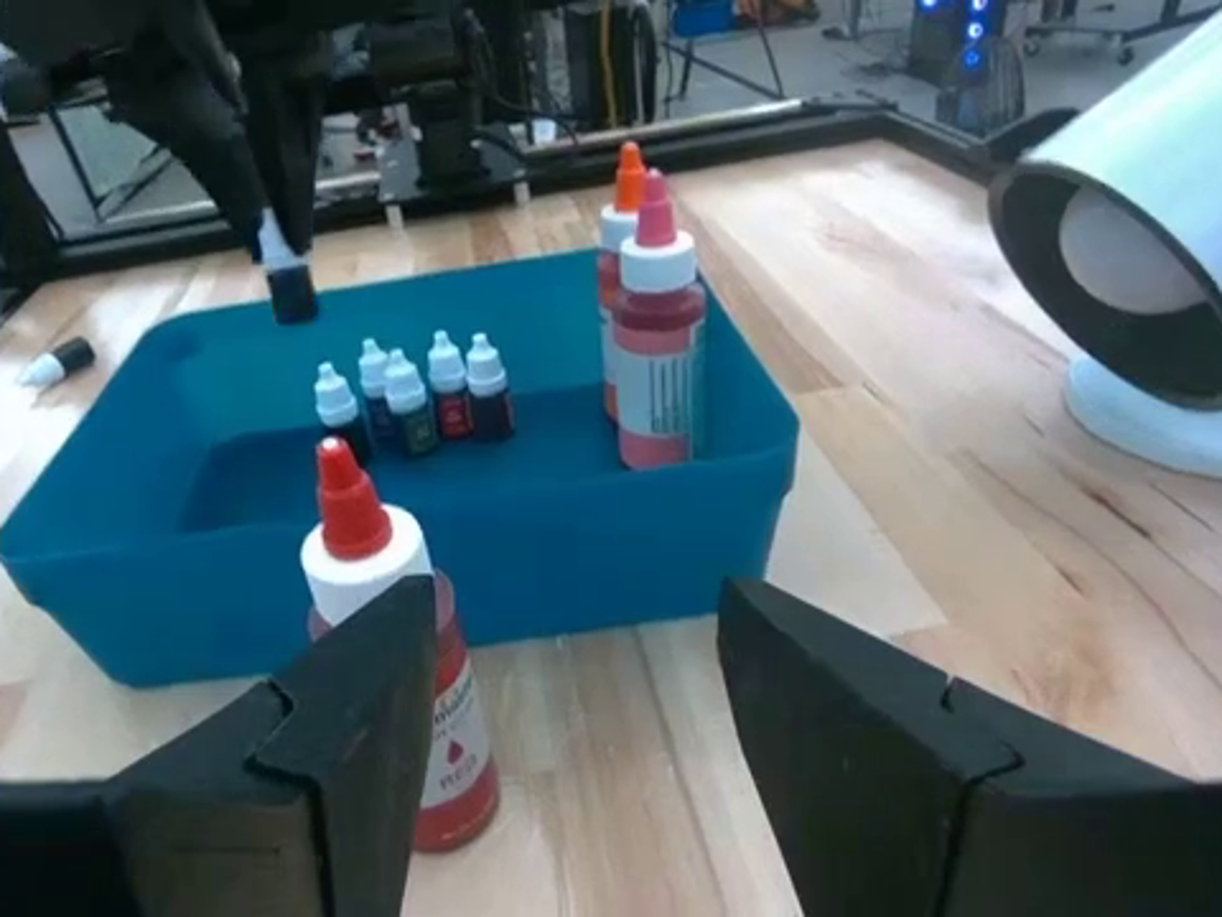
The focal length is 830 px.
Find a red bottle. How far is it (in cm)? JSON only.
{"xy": [663, 294], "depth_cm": 29.9}
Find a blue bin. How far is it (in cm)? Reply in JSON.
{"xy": [176, 513], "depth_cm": 36.8}
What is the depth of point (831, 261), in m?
0.510
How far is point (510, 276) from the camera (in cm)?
38.6
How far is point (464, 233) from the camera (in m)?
0.655
